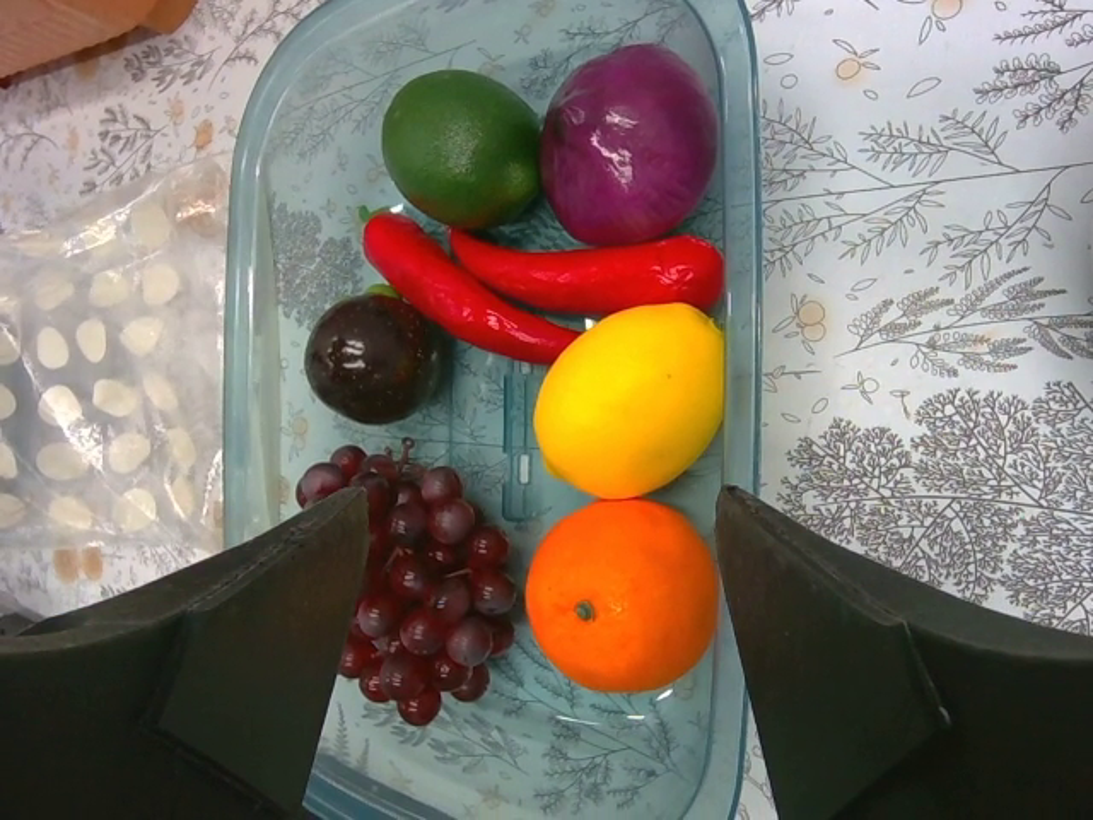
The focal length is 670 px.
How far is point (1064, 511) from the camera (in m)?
0.230
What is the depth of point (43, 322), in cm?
52.3
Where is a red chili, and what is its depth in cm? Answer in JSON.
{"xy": [412, 260], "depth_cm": 31.6}
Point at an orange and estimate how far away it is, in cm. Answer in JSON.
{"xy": [624, 588], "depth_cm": 23.4}
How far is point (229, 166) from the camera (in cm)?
44.1
